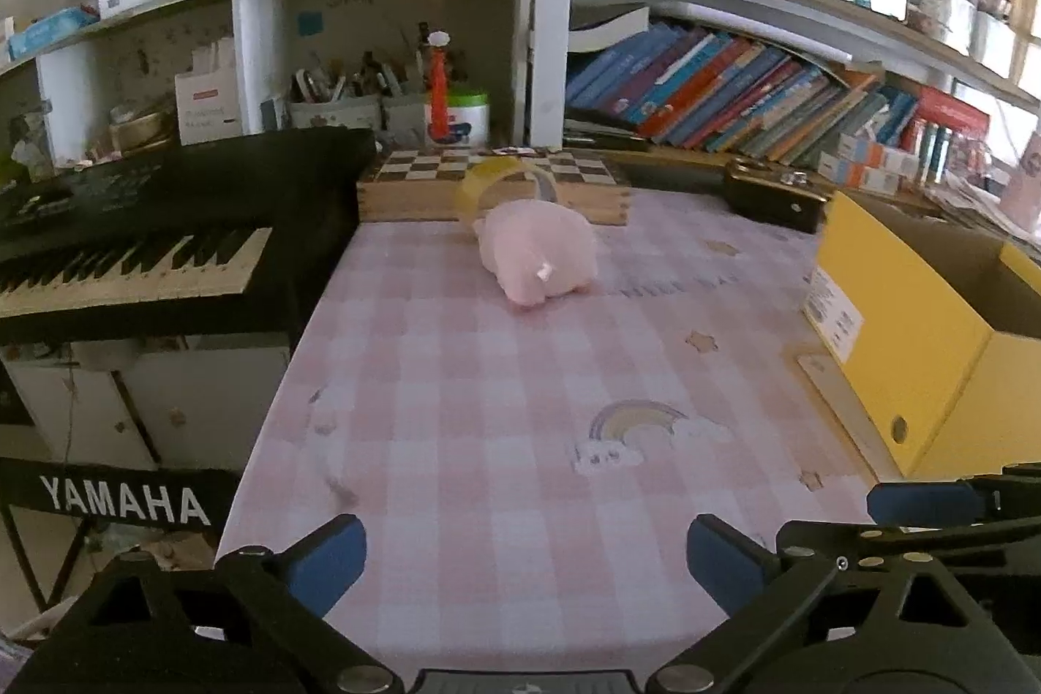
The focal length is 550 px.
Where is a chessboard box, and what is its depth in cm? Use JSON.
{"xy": [407, 186], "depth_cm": 52.1}
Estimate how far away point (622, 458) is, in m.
0.299
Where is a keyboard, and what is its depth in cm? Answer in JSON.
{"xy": [224, 236], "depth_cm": 47.6}
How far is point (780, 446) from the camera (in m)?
0.309
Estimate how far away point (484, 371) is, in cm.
35.4
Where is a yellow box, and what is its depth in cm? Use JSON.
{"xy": [973, 362], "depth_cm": 22.7}
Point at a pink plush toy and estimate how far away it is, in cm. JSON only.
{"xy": [538, 246], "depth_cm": 38.0}
